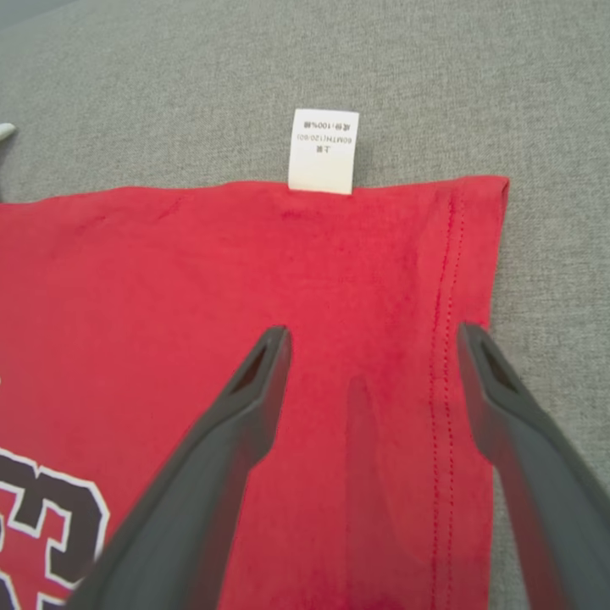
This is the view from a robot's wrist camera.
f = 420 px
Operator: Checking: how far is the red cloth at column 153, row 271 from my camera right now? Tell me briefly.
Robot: It's roughly 0.186 metres from the lens.
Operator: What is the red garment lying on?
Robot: A grey fabric surface
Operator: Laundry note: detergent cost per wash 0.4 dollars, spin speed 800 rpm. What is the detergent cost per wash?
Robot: The detergent costs 0.4 dollars per wash.
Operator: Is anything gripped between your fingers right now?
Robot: No, nothing appears to be gripped
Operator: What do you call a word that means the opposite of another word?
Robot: An antonym
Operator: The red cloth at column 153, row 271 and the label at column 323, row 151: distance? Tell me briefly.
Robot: roughly 0.093 metres
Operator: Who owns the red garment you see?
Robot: I can't tell from the photo
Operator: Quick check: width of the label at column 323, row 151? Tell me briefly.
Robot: 0.025 metres or so.
